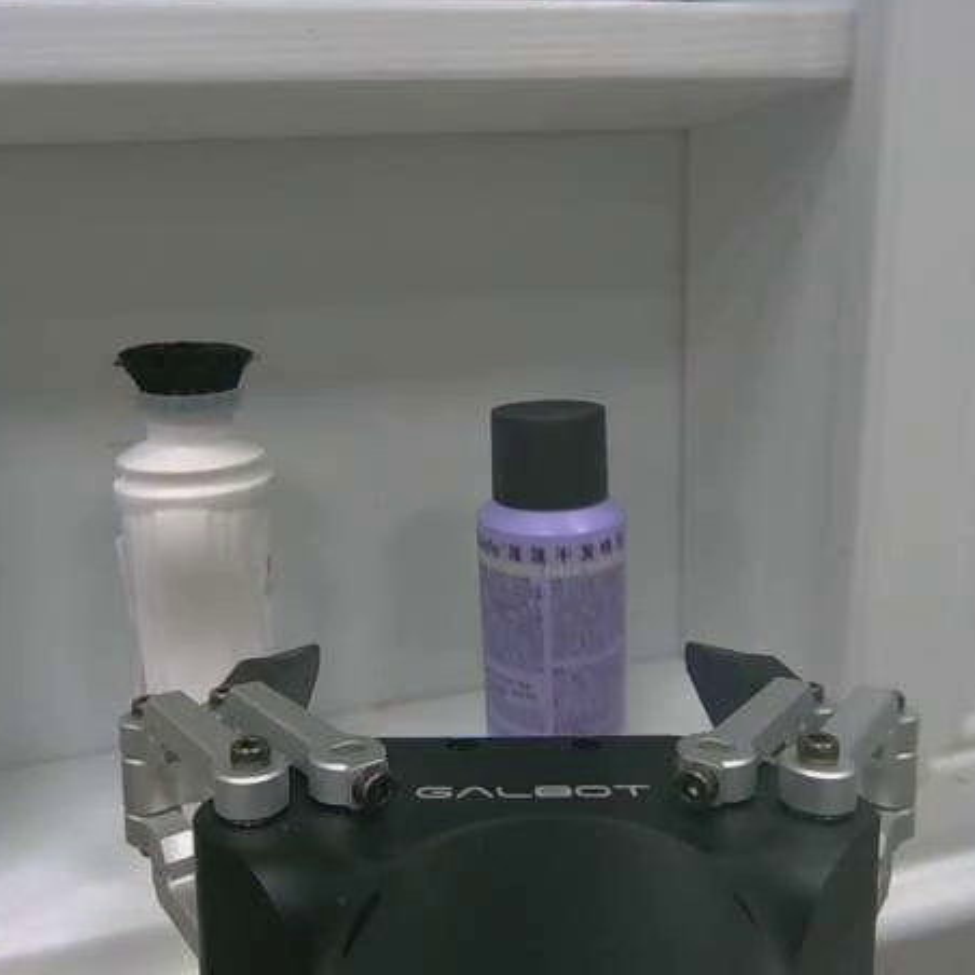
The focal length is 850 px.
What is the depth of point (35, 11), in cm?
17.5
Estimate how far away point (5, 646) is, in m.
0.29
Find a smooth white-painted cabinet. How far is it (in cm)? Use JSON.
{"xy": [309, 37], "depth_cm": 18.7}
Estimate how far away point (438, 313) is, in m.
0.30
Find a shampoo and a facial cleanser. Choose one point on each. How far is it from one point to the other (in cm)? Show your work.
Shampoo: at (553, 568), depth ≈ 24.2 cm
Facial cleanser: at (190, 555), depth ≈ 21.1 cm
Gap in the image plane ≈ 9.3 cm
Depth gap = 24.2 - 21.1 = 3.1 cm
Straight-line distance = √(gap in the image plane² + depth gap²) = √(9.3² + 3.1²) = 9.8 cm
